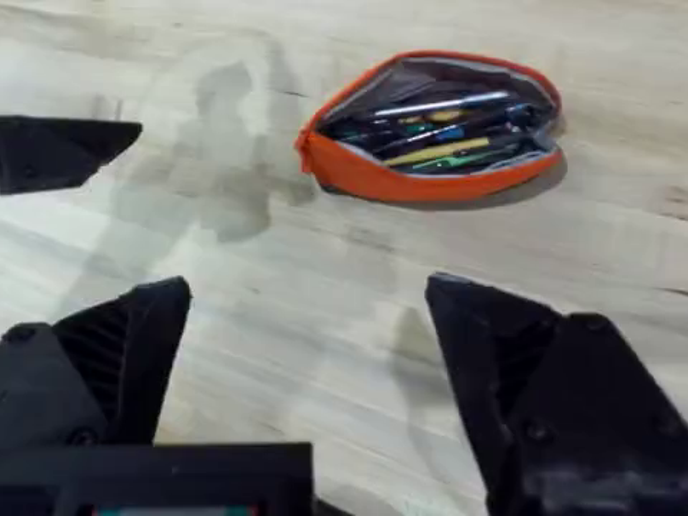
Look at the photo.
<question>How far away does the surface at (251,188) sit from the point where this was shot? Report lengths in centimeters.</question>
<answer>55.1 centimeters.</answer>
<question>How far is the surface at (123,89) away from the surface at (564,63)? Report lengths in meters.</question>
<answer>0.475 meters.</answer>
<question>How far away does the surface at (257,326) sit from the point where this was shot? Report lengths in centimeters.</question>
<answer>53.4 centimeters.</answer>
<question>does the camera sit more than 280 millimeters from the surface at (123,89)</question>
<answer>Yep.</answer>
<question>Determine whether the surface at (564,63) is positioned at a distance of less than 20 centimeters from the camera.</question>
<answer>Nope.</answer>
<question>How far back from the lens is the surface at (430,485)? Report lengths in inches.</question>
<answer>18.9 inches.</answer>
